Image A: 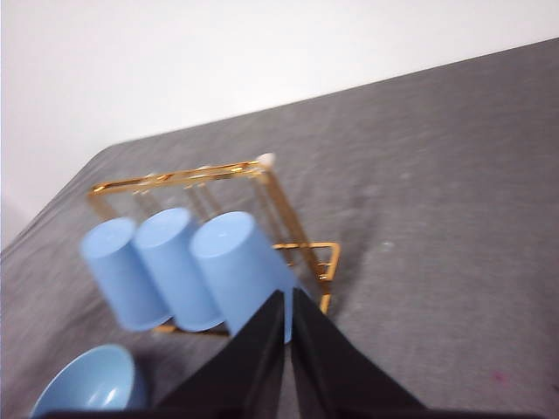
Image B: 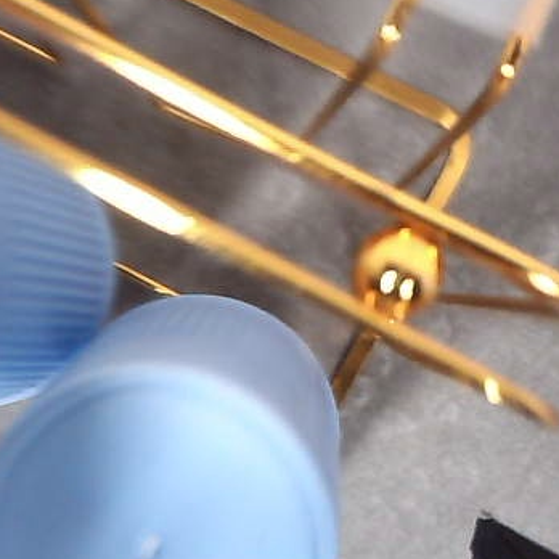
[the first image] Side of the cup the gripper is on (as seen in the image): right
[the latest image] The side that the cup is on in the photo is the left.
